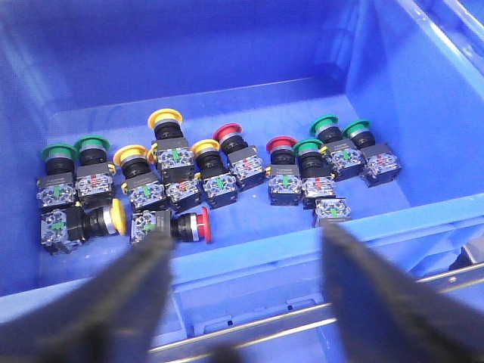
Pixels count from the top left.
> What is the lateral distance, with direction, from the gripper tips to the tall yellow button near x=165, y=122? A rough figure will do.
left 0.08 metres
> How far in the gripper's pointing direction does the tall yellow button near x=165, y=122 lie beyond the fingertips? A rough figure will do.
0.30 metres
